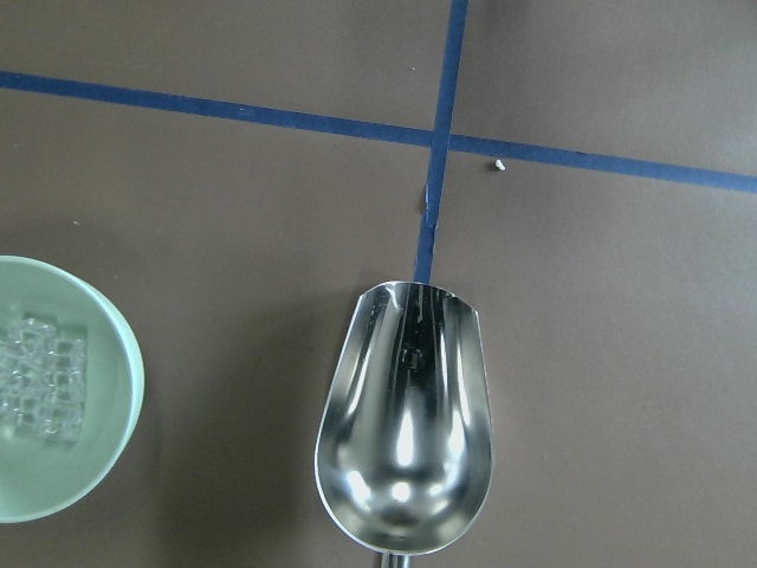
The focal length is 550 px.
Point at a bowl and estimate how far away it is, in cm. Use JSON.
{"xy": [53, 462], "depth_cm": 32.1}
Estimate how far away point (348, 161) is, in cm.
33.6
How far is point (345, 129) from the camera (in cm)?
33.6
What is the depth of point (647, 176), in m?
0.340
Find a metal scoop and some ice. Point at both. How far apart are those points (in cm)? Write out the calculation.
Metal scoop: at (403, 449), depth ≈ 31.1 cm
Ice: at (43, 357), depth ≈ 32.4 cm
Offset in the image plane ≈ 21.9 cm
Depth offset = 32.4 - 31.1 = 1.3 cm
Straight-line distance = sqrt(offset in the image plane^2 + depth offset^2) = sqrt(21.9^2 + 1.3^2) = 21.9 cm
